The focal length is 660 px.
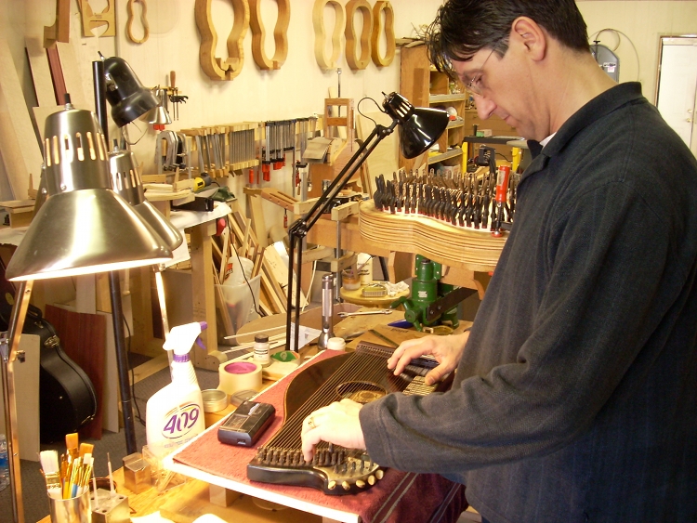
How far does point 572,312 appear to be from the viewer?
0.84 metres

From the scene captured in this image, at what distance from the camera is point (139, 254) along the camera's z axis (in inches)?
32.0

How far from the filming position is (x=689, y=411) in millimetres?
987

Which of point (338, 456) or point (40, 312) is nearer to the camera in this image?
point (338, 456)

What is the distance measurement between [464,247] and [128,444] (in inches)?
53.7

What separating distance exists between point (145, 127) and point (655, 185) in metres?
3.54

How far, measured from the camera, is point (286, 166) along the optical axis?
17.7 ft

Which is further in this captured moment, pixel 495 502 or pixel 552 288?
pixel 495 502

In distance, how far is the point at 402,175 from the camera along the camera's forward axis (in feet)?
9.60

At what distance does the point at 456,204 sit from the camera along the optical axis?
262 centimetres

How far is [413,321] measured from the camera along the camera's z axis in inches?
86.4

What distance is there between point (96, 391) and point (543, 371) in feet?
9.33

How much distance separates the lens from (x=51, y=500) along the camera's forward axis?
1.07 meters

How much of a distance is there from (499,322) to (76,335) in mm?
2719

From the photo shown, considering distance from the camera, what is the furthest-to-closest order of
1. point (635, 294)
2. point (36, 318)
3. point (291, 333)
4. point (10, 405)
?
point (36, 318), point (291, 333), point (10, 405), point (635, 294)

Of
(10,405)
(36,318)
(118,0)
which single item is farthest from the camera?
(118,0)

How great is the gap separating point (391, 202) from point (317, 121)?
9.00 feet

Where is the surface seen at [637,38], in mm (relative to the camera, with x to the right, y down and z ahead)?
(3513, -2716, 7980)

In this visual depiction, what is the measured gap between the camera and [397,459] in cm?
99

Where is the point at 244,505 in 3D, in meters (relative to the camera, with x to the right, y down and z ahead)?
(-0.19, 0.46, 1.23)

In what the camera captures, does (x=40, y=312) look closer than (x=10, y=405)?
No

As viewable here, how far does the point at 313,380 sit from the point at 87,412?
206 cm

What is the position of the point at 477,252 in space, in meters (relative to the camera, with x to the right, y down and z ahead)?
(0.46, -0.03, 2.34)
